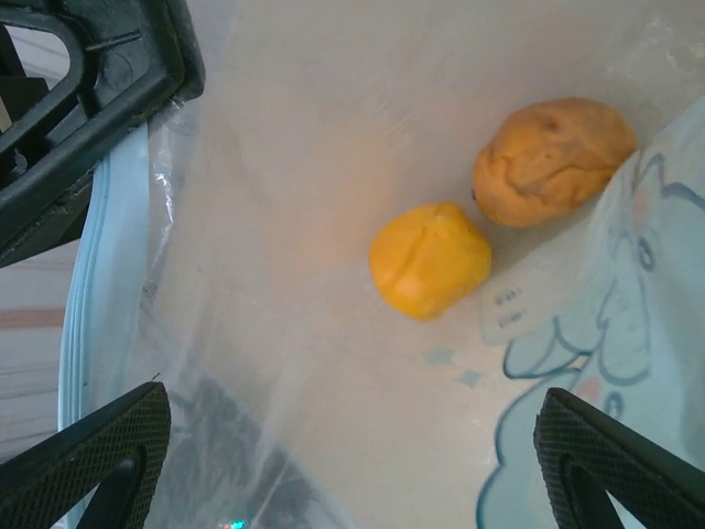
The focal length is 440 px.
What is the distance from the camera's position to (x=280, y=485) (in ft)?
1.414

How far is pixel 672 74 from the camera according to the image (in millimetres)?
245

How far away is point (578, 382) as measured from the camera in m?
0.268

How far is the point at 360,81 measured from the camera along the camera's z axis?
0.392m

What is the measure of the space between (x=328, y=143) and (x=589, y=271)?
253 mm

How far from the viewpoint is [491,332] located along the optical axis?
0.304m

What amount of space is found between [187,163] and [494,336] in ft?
1.623

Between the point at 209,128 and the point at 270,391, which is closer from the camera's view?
the point at 270,391

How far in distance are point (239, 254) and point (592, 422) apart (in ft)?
1.487

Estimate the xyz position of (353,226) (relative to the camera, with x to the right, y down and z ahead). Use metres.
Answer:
(0.003, -0.032, 0.389)

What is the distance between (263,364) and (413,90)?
0.304 meters

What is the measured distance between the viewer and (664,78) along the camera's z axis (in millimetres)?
247

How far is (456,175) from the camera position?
0.327 meters

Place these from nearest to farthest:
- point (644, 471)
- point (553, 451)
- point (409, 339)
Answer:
1. point (644, 471)
2. point (553, 451)
3. point (409, 339)

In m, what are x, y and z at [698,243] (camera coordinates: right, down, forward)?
(0.184, -0.010, 0.227)

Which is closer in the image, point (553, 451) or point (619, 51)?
point (553, 451)

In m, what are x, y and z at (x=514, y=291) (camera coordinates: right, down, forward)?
(0.113, 0.020, 0.296)

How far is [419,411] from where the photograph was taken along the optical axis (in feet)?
1.107

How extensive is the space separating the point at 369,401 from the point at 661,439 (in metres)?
0.204

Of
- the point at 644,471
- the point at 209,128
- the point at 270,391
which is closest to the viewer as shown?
the point at 644,471

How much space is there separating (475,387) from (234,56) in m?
0.459

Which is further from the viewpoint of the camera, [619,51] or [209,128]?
[209,128]

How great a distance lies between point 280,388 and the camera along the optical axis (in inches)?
17.28
